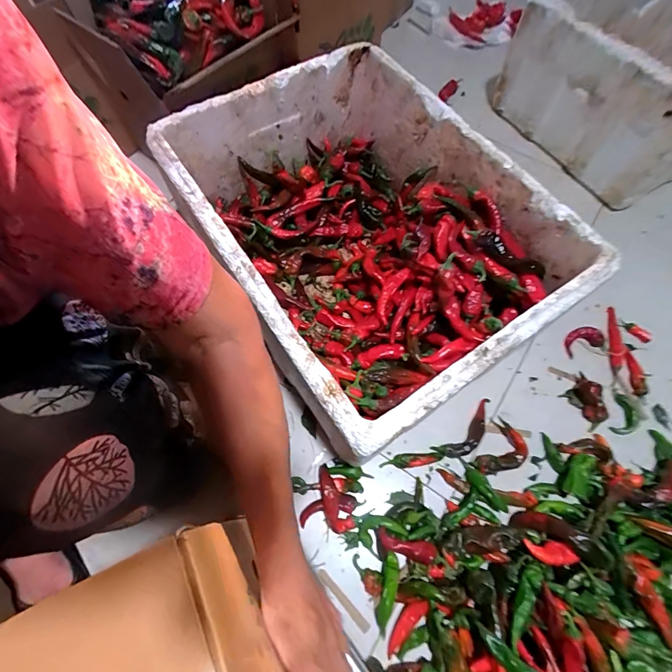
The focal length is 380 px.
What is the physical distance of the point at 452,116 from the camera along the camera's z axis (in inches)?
24.34

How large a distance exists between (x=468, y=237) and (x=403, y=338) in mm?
180

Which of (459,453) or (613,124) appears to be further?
(613,124)

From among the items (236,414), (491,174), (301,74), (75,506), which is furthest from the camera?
(301,74)

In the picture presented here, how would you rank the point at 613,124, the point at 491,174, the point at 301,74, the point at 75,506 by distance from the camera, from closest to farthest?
the point at 75,506 < the point at 491,174 < the point at 301,74 < the point at 613,124

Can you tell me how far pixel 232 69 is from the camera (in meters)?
0.725

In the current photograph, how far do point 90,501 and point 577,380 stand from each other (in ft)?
2.459

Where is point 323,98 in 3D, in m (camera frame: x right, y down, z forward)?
(-0.022, -0.439, 0.700)

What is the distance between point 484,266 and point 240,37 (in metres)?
0.587

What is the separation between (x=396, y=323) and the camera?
22.55 inches

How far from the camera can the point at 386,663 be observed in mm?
513

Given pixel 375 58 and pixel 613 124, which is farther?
pixel 613 124

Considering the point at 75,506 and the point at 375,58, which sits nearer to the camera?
the point at 75,506

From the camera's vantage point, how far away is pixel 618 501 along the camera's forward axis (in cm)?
59.6

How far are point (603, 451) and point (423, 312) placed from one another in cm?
38.9

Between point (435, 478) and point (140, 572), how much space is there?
0.489m

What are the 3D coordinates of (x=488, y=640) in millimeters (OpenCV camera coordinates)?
(187, 372, 463)

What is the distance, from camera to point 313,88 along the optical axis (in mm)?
680

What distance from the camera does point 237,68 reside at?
0.726 m

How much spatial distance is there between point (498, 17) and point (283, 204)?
117.6cm

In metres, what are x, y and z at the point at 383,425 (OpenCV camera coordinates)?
(0.050, 0.095, 0.401)

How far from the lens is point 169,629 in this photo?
0.689 ft

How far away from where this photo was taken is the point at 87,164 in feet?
0.661
